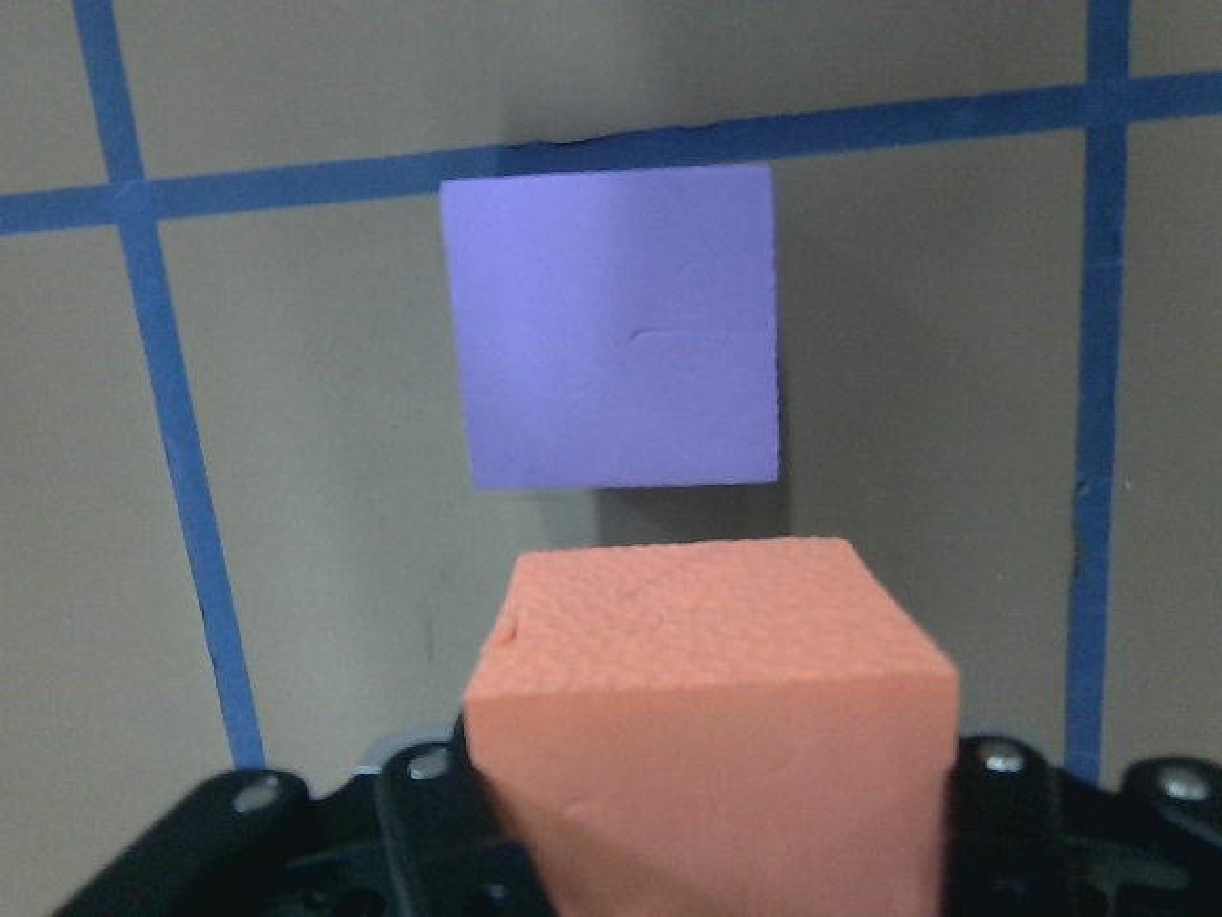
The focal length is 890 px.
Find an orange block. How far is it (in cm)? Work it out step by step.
Pixel: (711, 726)
Edges: (466, 727), (955, 727)
Size in the image = 955 - 466 = 489 px
True size ~ 5.8 cm
Depth = focal length * true size / size in the image = 890 * 5.8 / 489 = 10.6 cm
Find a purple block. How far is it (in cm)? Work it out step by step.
Pixel: (613, 295)
Edges: (456, 336), (776, 323)
Size in the image = sqrt((776 - 456)**2 + (336 - 323)**2) = 320 px
True size ~ 6.0 cm
Depth = focal length * true size / size in the image = 890 * 6.0 / 320 = 16.7 cm
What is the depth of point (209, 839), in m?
0.094
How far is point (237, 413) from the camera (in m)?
0.237
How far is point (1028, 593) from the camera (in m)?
0.241
